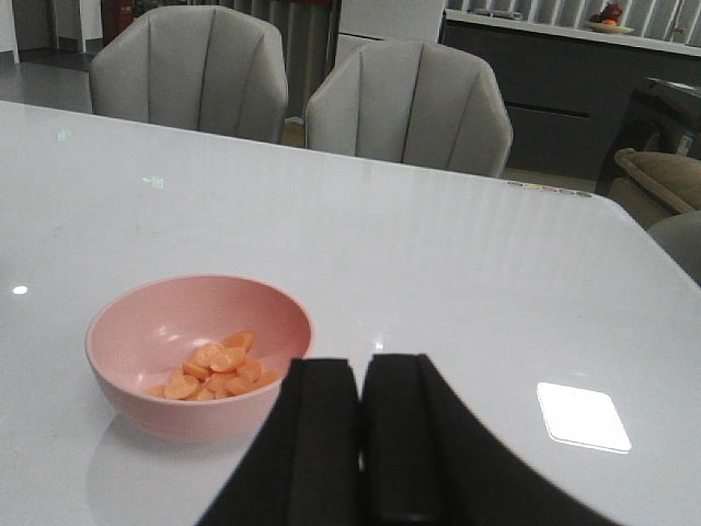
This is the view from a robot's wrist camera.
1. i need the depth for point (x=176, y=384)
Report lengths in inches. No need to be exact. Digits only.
14
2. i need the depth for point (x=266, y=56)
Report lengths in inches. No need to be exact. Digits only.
51
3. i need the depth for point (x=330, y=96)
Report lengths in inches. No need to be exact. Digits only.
49
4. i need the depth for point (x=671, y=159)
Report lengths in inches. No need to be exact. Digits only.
61
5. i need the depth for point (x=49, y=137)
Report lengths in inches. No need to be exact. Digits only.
32
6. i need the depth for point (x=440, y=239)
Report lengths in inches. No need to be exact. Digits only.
26
